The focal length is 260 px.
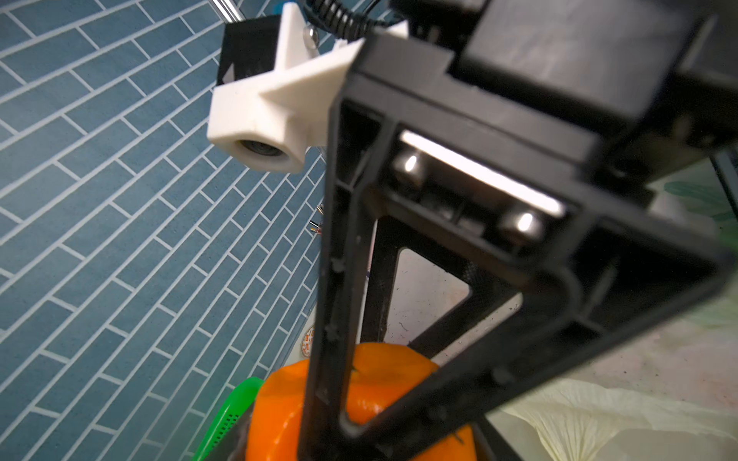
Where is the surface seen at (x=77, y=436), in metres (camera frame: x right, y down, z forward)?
(-0.450, 0.275, 0.409)

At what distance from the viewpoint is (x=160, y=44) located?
52.8 centimetres

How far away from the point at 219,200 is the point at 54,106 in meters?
0.266

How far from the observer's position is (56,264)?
0.406 meters

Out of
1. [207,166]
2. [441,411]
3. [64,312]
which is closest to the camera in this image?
[441,411]

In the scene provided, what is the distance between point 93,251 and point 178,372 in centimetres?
25.4

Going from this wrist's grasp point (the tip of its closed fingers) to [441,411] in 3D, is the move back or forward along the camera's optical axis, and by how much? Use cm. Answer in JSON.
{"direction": "back", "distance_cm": 4.2}

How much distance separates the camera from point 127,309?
0.463 meters

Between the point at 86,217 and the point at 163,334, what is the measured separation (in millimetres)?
229

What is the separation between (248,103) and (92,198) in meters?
0.550

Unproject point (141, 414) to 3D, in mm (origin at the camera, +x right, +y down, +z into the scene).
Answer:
(-396, 275, 468)

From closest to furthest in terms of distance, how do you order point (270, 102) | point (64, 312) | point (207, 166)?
1. point (270, 102)
2. point (64, 312)
3. point (207, 166)

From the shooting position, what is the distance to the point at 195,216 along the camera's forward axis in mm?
551

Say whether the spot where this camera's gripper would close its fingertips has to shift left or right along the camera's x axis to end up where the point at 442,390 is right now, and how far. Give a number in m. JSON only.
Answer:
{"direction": "right", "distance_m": 0.018}

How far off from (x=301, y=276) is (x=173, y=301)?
0.991ft

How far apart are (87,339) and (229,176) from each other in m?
0.378

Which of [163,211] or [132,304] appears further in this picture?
[163,211]

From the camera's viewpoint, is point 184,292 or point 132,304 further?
point 184,292

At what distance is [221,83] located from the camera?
96 millimetres

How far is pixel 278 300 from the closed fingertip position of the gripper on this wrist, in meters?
0.629

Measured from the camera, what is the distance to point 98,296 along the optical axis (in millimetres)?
438

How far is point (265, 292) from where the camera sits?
0.655 m

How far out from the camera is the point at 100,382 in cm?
43.2

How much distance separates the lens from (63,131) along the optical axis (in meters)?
0.422

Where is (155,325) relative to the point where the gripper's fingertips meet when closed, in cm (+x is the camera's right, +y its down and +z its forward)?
(-38.7, 8.0, 39.6)

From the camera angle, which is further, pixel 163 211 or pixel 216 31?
pixel 216 31

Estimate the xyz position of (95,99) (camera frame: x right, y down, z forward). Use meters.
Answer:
(-0.460, -0.250, 0.451)
